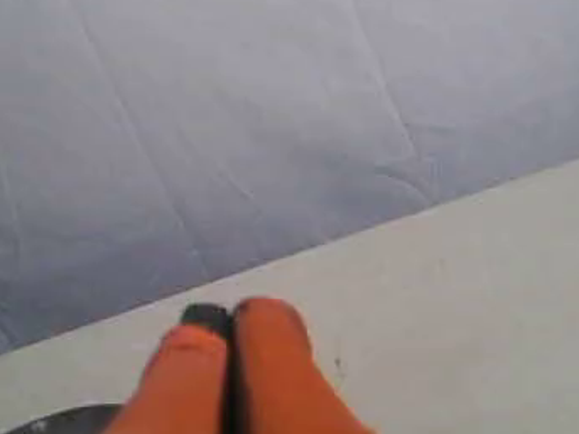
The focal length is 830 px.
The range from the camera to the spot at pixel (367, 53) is 30 inches.
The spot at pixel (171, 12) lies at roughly 29 inches from the camera.
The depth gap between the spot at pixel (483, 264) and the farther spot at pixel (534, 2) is 5 inches.
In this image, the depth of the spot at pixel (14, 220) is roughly 33 inches.
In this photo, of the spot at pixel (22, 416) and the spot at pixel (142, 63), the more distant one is the spot at pixel (142, 63).
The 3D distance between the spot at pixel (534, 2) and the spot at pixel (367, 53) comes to 6 inches.
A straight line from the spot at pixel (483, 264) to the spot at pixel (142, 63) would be 14 inches long.
